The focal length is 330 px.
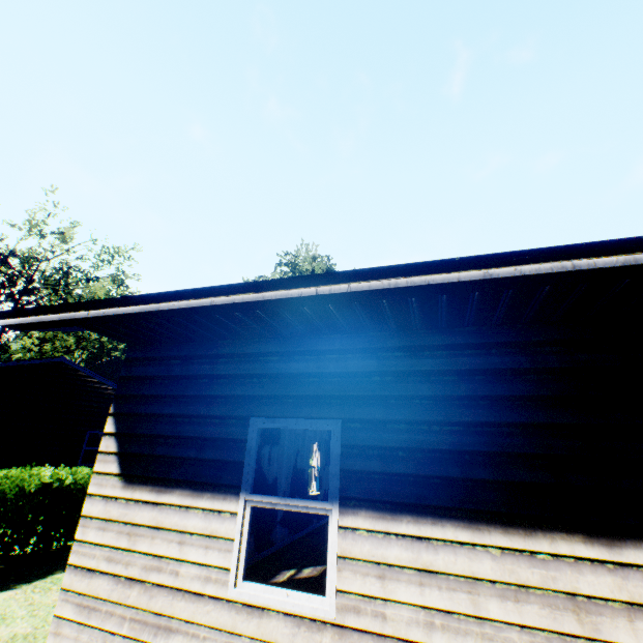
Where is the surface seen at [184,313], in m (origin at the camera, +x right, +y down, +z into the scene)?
(-1.24, -0.07, 3.02)

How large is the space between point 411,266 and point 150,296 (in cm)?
225

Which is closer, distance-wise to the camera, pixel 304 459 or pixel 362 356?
pixel 362 356

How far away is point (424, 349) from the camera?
333 centimetres

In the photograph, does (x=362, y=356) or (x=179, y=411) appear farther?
(x=179, y=411)

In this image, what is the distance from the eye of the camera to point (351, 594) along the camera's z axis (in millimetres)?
2781

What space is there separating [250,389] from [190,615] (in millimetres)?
2144

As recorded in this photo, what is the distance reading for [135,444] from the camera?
158 inches

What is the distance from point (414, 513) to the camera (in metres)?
2.85

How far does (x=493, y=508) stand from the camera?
2.69m

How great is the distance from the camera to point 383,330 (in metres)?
3.54

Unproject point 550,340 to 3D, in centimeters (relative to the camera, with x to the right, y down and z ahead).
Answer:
(208, 17, 301)

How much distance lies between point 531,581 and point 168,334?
422 cm

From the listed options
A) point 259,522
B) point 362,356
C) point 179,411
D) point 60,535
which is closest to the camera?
point 362,356

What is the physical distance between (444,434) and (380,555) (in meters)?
1.16

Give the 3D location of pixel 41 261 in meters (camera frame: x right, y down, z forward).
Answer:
(-24.89, -5.30, 29.58)

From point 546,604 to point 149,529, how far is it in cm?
367

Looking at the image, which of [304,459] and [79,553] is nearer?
[79,553]

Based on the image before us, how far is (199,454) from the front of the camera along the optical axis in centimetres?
370

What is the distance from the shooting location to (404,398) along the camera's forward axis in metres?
3.22

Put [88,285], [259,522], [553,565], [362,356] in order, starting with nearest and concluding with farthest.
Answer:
[553,565] < [362,356] < [259,522] < [88,285]

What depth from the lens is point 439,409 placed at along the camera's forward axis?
3.09m

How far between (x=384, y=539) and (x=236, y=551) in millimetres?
1441
